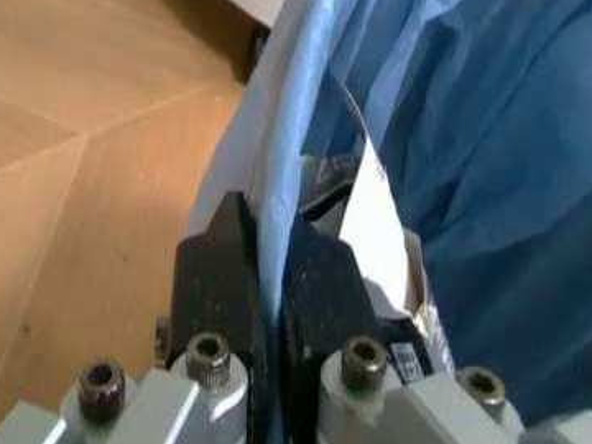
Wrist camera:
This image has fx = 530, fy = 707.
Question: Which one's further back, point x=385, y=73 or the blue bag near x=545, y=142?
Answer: blue bag near x=545, y=142

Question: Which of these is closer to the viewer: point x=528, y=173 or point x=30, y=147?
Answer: point x=528, y=173

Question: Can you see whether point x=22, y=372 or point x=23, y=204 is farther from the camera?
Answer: point x=23, y=204

